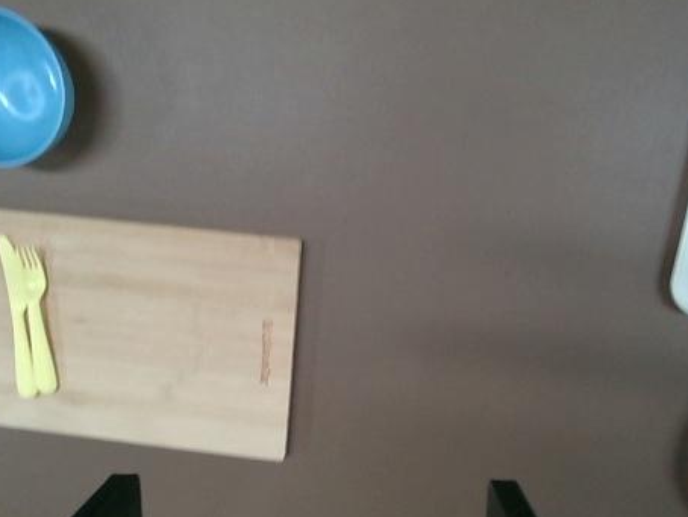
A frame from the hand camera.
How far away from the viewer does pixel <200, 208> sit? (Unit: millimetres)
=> 591 millimetres or so.
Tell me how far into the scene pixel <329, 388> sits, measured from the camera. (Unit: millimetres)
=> Depth: 613 millimetres.
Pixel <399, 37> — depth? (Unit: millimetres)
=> I'd estimate 551 millimetres.
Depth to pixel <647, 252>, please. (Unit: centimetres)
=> About 56.6 centimetres.
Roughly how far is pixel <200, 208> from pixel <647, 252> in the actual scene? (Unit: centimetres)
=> approx 44.1 centimetres
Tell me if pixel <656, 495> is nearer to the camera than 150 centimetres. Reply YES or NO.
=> YES
